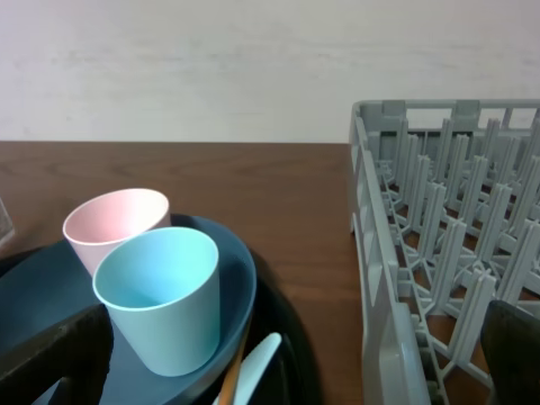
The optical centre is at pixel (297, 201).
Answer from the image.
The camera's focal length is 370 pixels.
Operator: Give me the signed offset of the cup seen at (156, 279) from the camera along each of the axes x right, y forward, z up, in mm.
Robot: (-96, 250, -54)
